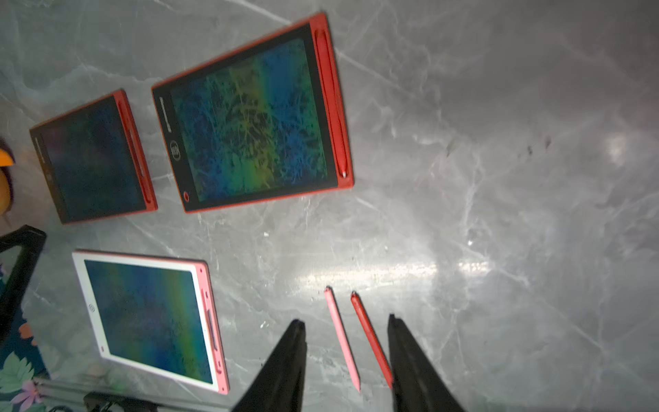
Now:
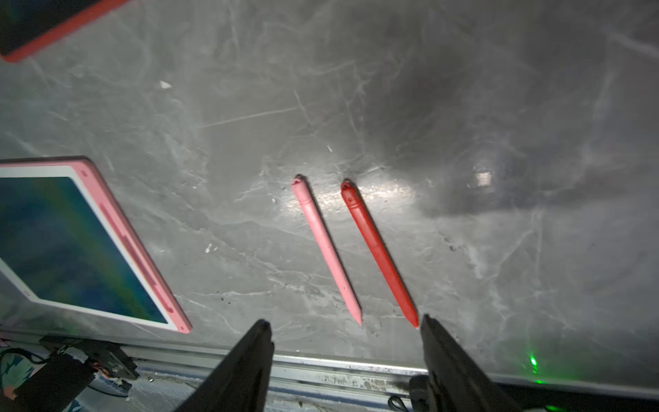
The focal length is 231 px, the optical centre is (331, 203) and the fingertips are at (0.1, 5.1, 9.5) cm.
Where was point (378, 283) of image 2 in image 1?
[371, 358]
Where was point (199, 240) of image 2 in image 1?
[258, 318]
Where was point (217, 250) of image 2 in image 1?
[268, 326]
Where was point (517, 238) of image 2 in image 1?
[446, 334]
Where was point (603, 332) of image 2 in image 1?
[511, 406]
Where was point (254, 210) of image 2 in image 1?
[299, 303]
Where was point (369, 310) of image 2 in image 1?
[365, 380]
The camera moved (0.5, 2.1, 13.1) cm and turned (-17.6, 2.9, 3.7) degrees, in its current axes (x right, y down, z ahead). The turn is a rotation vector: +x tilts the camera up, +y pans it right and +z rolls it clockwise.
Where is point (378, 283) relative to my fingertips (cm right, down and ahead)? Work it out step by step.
In image 1: (371, 358)
Lens distortion: small
Without the rotation = (371, 358) rotated by (17.6, -2.9, -3.7) degrees = (361, 268)
Disparity in x = 361 − 378 = -17 px
Pixels from centre = 361 − 331 = 30 px
Depth = (focal length × move right − pixels from centre × move ahead) ÷ disparity = (231 × 0.5 − 30 × 13.1) ÷ (-17) = (115.5 − 393) ÷ (-17) = -277.5 ÷ (-17) = 16.3 cm
Right of the camera ≈ 3.3 cm
Down from the camera ≈ 5.2 cm
Offset = (right, down, depth) − fingertips = (3.3, 5.2, 16.3) − (0.1, 5.1, 9.5) = (3.2, 0.1, 6.8) cm
Is that point where the fingertips would close? no
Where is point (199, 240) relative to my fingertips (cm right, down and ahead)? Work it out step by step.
In image 1: (258, 318)
Lens distortion: small
Without the rotation = (258, 318) rotated by (17.6, -2.9, -3.7) degrees = (258, 244)
Disparity in x = 258 − 199 = 59 px
Pixels from centre = 258 − 331 = -73 px
Depth = (focal length × move right − pixels from centre × move ahead) ÷ disparity = (231 × 0.5 − (-73) × 13.1) ÷ 59 = (115.5 − (-956.3)) ÷ 59 = 1071.8 ÷ 59 = 18.2 cm
Right of the camera ≈ -10.5 cm
Down from the camera ≈ 2.7 cm
Offset = (right, down, depth) − fingertips = (-10.5, 2.7, 18.2) − (0.1, 5.1, 9.5) = (-10.6, -2.4, 8.7) cm
Is that point where the fingertips would close? no
